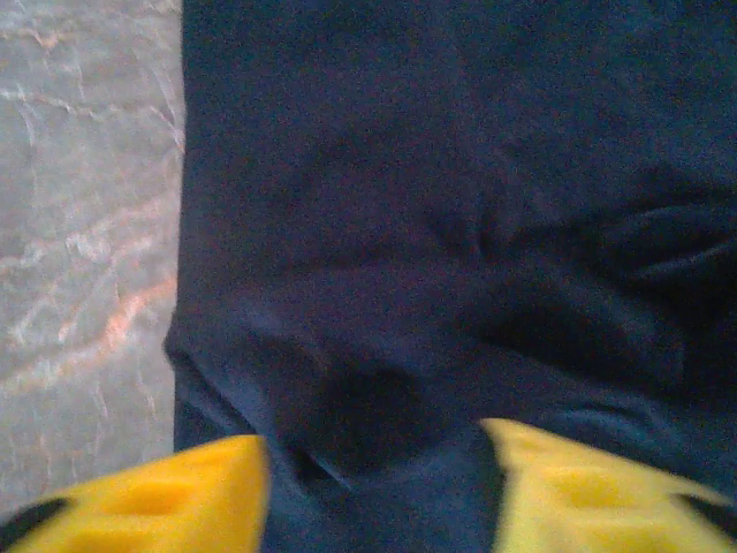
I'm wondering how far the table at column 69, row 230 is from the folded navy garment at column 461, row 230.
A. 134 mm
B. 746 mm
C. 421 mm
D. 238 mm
A
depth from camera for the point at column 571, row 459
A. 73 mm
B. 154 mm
A
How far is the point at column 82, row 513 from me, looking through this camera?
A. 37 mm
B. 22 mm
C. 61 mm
C
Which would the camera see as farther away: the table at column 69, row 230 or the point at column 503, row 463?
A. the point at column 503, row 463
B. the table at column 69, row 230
B
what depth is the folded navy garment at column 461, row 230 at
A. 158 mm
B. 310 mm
A
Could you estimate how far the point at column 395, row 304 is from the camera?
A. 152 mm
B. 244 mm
A
